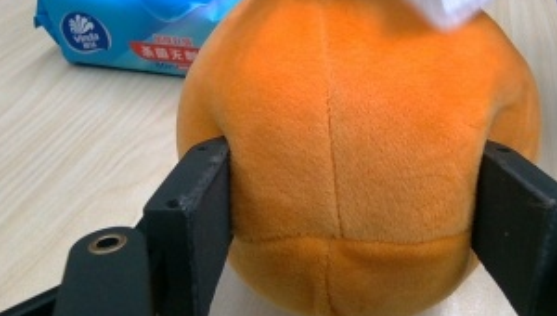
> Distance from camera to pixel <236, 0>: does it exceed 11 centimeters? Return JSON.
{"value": true}
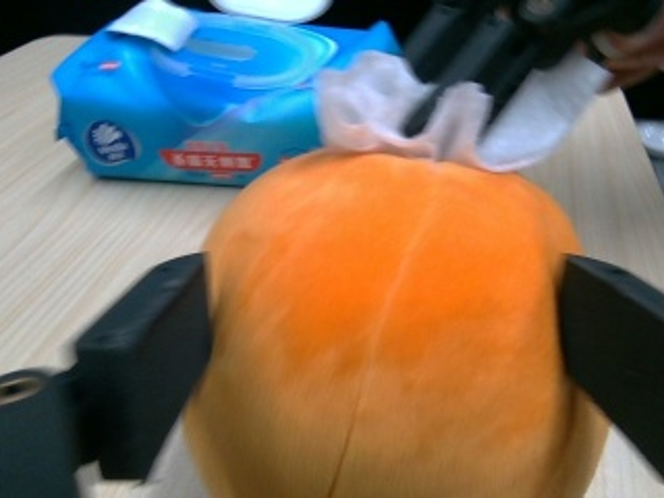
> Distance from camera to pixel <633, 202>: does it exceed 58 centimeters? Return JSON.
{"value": false}
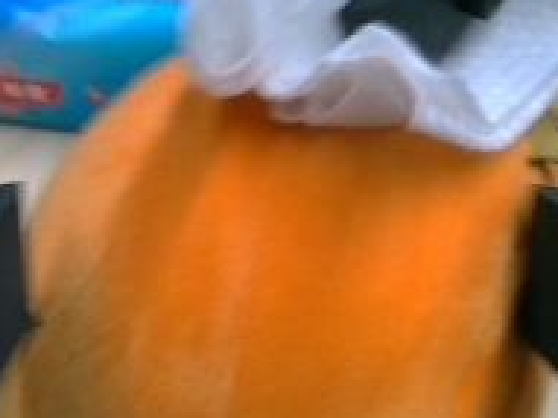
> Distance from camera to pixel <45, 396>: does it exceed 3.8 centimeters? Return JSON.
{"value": true}
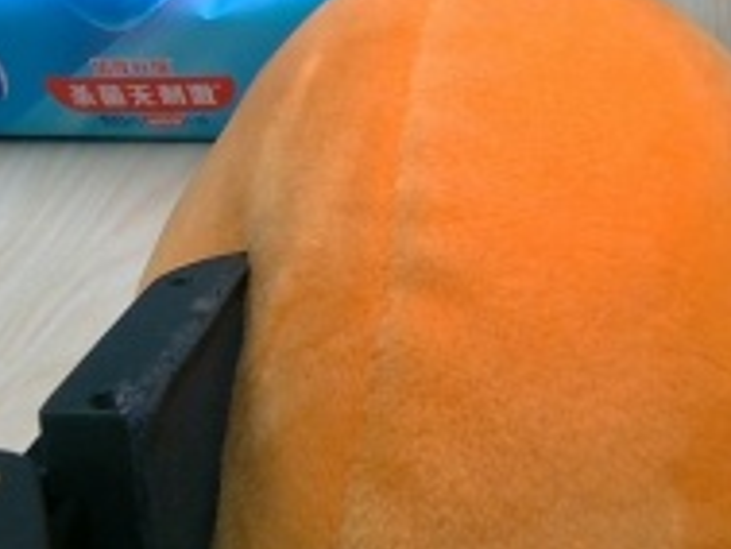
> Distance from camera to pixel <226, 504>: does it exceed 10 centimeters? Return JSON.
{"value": false}
